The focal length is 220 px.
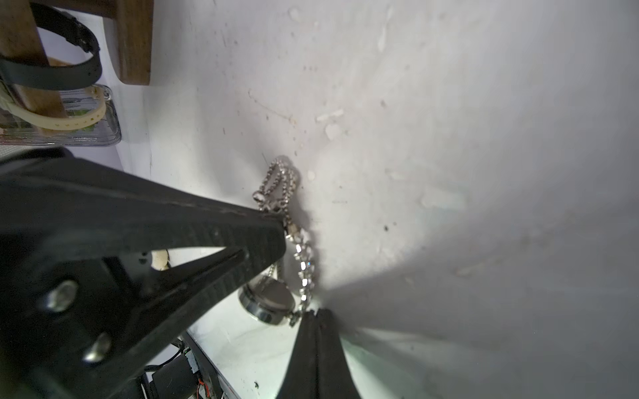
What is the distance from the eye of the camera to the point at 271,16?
77mm

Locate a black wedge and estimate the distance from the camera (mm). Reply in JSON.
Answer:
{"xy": [242, 227], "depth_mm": 77}

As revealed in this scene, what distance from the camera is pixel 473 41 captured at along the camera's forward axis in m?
0.043

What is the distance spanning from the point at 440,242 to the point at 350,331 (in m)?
0.054

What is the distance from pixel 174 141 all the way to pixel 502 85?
0.219 meters

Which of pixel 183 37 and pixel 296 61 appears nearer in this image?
pixel 296 61

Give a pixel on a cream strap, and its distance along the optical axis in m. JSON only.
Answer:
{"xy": [70, 122], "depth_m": 0.190}

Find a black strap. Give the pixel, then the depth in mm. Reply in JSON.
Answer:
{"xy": [73, 68], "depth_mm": 160}

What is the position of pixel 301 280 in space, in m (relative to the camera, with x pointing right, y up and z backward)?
(-0.007, -0.037, -0.103)

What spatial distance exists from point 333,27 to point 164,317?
3.98 inches

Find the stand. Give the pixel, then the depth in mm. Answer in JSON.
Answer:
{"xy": [133, 42], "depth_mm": 166}

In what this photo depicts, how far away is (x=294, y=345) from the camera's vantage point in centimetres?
7.4

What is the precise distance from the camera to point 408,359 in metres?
0.072

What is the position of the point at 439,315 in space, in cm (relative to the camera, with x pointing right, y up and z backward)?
(3.4, -3.1, -6.1)

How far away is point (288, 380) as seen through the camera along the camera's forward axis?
0.061m

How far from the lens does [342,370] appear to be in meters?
0.064

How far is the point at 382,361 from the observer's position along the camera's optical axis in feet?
0.264

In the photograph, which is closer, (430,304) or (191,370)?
(430,304)

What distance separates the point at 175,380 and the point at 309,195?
44.4 cm

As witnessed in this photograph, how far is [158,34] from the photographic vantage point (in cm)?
15.9

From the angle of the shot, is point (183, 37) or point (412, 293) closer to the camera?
point (412, 293)

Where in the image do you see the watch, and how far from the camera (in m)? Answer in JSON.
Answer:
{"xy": [269, 300], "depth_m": 0.104}
